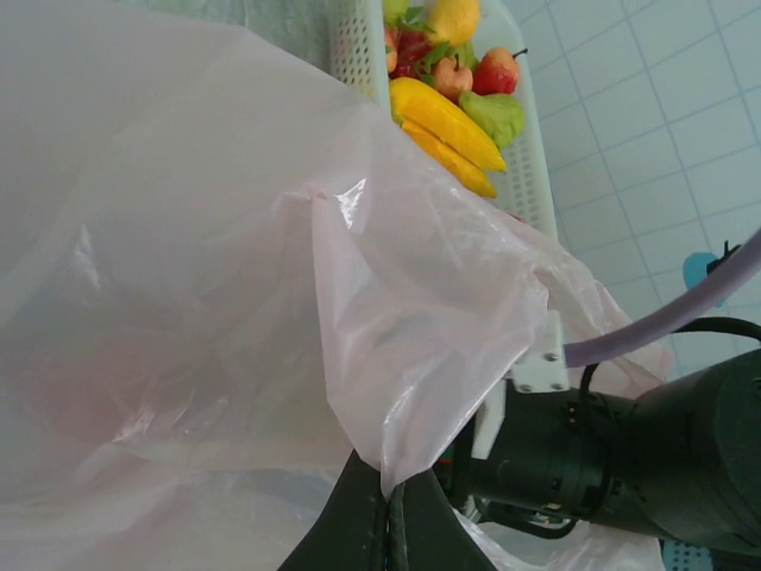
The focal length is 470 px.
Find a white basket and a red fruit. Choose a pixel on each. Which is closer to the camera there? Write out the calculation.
White basket: at (358, 44), depth ~ 39.4 cm
Red fruit: at (497, 74), depth ~ 51.9 cm
Depths: 39.4 < 51.9
Closer to the camera: white basket
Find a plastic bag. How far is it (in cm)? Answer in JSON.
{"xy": [194, 262], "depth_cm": 24.6}
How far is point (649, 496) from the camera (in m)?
0.152
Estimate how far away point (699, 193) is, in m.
0.616
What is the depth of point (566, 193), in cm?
72.1
